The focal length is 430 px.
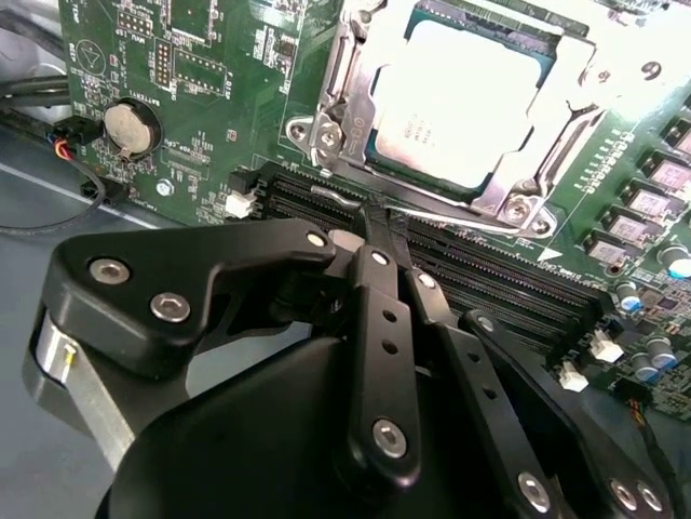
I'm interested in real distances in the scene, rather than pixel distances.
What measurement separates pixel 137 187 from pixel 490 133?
0.150 meters

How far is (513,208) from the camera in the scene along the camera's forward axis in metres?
0.146

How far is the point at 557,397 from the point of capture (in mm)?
96

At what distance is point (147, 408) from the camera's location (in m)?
0.065

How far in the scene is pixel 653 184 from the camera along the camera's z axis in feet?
0.439

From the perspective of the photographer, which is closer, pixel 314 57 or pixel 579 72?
pixel 579 72

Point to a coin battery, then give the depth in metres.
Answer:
(133, 125), 0.166 metres

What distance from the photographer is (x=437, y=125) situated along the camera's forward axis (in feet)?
0.443

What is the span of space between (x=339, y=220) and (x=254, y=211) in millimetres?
33

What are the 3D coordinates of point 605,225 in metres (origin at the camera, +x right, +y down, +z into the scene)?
(0.088, -0.011, 0.143)

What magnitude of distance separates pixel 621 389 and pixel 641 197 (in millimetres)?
98

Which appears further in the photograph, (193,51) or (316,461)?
(193,51)

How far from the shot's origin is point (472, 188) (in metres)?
0.146

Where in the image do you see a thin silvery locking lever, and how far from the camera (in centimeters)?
(476, 222), 15.6 centimeters

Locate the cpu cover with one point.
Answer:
[516,174]

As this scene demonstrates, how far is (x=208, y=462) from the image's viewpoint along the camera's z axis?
0.056m

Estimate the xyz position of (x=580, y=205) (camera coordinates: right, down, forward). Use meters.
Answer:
(0.081, -0.018, 0.146)

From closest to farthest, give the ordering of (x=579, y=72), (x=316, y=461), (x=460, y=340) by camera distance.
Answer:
(x=316, y=461) → (x=460, y=340) → (x=579, y=72)

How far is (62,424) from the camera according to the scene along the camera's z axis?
12.1 centimetres
